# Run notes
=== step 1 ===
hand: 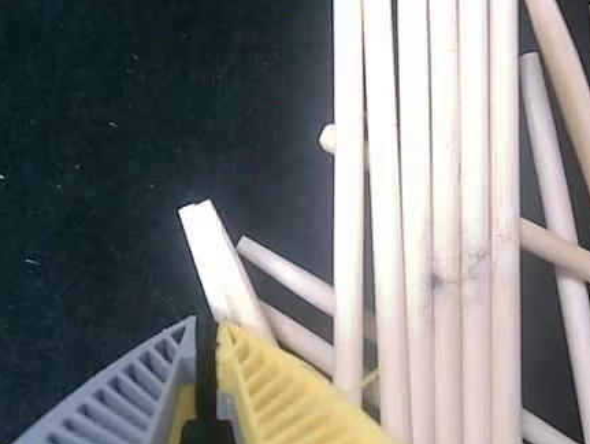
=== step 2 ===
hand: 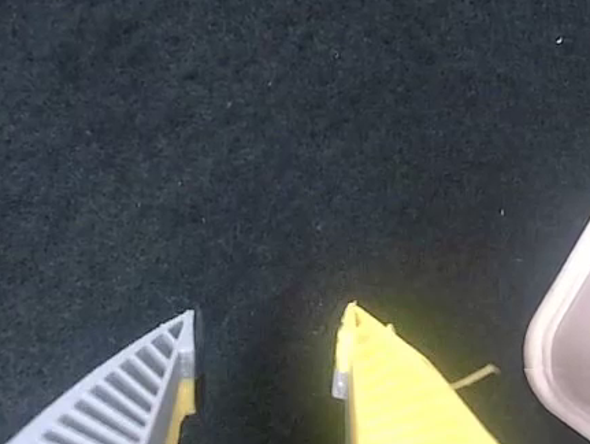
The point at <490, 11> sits 0.19 m from the camera.
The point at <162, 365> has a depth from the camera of 0.11 m.
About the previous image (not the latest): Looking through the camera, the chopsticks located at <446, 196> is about 0.13 m away.
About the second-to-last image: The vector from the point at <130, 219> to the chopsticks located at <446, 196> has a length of 0.07 m.
